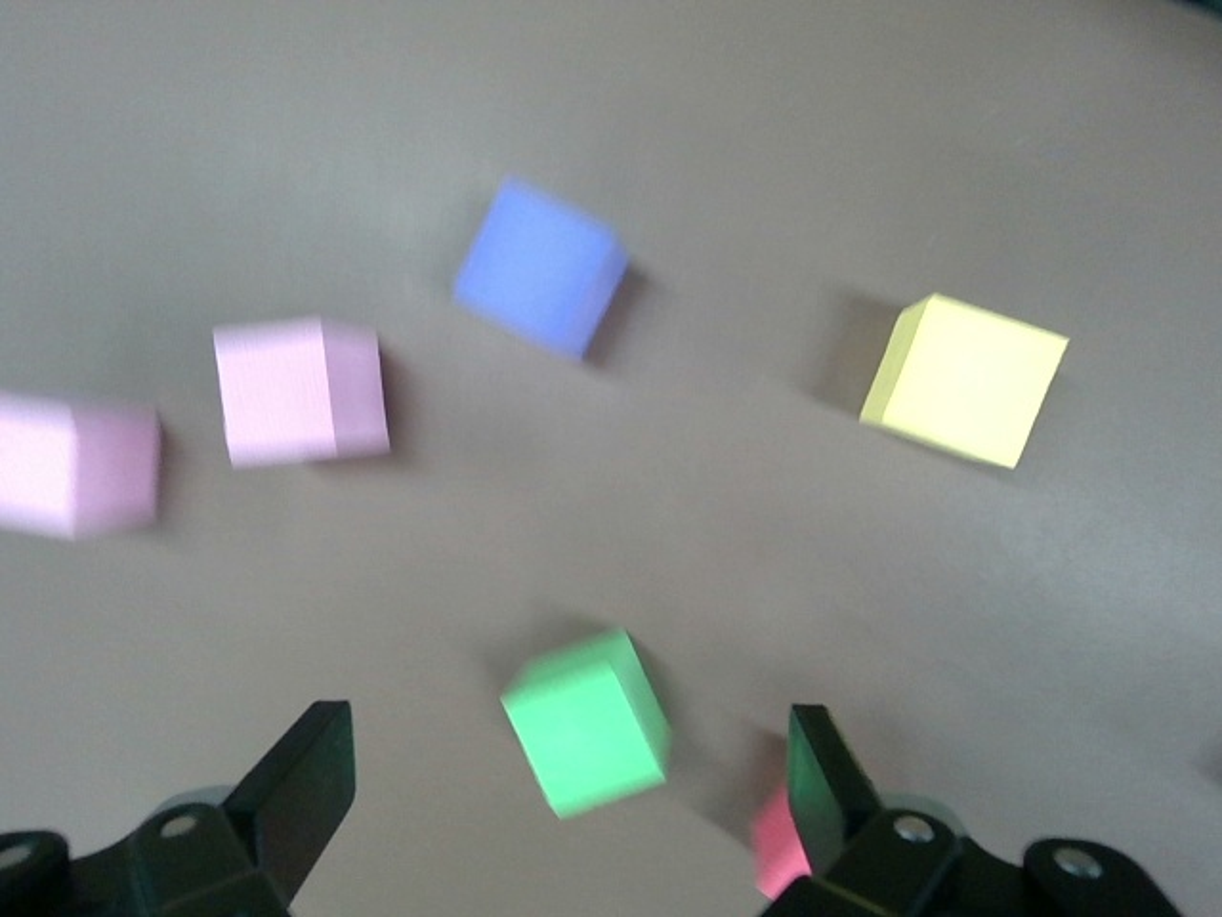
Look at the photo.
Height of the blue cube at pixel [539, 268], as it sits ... 2.4 inches.
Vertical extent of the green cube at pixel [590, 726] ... 2.4 inches.
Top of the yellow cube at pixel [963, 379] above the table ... 2.5 inches.
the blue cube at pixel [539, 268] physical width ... 3.0 inches.
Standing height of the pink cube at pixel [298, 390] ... 2.4 inches.
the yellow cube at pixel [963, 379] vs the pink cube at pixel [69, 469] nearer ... The yellow cube.
